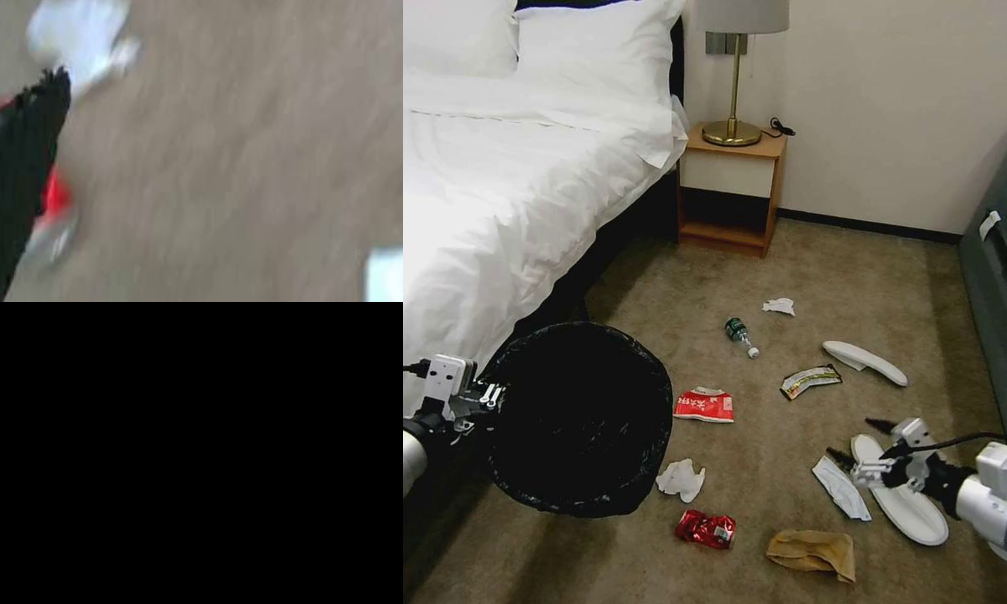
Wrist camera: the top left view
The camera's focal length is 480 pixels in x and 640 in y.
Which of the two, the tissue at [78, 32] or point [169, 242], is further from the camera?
The tissue at [78, 32] is further.
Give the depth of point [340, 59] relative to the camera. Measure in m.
About 0.438 meters.
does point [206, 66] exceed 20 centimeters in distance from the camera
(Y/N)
Y
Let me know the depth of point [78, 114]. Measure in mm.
454 millimeters or so.
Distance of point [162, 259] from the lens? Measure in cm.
40.0 centimeters or so.
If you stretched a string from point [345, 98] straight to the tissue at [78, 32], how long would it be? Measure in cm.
The distance is about 26.3 centimeters.
